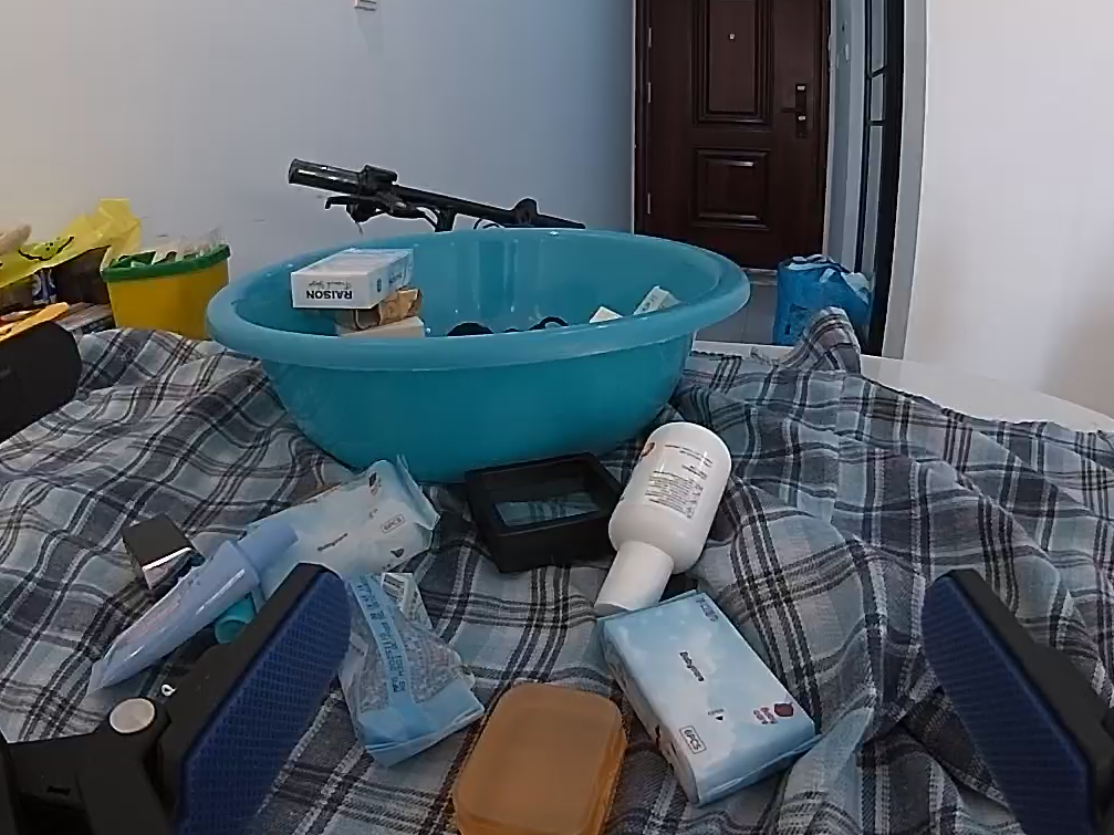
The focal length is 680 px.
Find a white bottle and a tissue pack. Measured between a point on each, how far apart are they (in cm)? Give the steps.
White bottle: pixel (667, 505), depth ~ 26.3 cm
Tissue pack: pixel (722, 720), depth ~ 18.0 cm
Offset across the image ~ 5.2 cm
Depth offset = 26.3 - 18.0 = 8.3 cm
Total distance = sqrt(offset across the image**2 + depth offset**2) = sqrt(5.2**2 + 8.3**2) = 9.8 cm
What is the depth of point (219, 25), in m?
0.91
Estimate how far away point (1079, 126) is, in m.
1.28
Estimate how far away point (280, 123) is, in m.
1.13
